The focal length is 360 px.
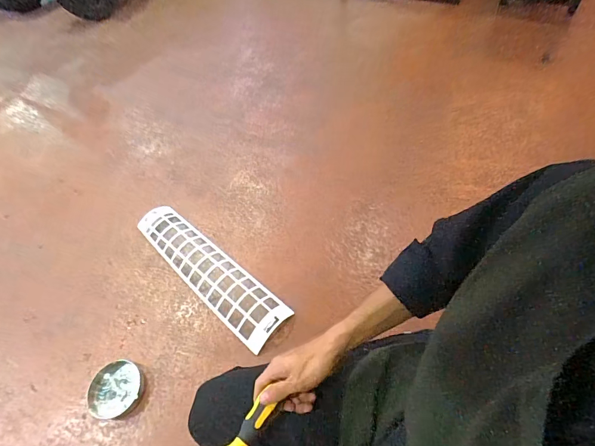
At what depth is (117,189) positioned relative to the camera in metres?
1.213

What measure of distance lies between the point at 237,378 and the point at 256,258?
397 mm

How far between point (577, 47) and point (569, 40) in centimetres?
4.8

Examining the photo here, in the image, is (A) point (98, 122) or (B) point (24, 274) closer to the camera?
(B) point (24, 274)

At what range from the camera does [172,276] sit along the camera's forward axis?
97.5 centimetres

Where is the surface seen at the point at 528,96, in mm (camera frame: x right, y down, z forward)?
(760, -417, 1175)

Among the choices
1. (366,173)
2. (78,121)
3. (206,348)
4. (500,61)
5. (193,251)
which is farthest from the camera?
(78,121)

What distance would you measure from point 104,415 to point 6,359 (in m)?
0.333

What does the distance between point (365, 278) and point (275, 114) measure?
78.9 centimetres

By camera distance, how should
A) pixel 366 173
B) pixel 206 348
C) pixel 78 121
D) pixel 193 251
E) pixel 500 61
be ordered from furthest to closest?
1. pixel 78 121
2. pixel 500 61
3. pixel 366 173
4. pixel 193 251
5. pixel 206 348

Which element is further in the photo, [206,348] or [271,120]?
[271,120]

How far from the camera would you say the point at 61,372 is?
0.863 meters

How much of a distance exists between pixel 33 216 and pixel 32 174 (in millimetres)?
176

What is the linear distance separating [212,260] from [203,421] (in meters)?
0.451

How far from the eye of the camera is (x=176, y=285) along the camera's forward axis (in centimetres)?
95.9

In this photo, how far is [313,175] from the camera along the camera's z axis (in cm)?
119.3

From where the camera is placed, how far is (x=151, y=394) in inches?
31.85

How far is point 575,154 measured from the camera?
1.037m

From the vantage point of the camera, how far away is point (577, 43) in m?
1.396

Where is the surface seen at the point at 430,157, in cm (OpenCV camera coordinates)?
(40.9, -20.3, 109.9)

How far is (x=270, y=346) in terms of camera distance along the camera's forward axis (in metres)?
0.835

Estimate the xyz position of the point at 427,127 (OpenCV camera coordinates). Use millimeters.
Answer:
(419, -308, 1155)

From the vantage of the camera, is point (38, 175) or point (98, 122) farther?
point (98, 122)
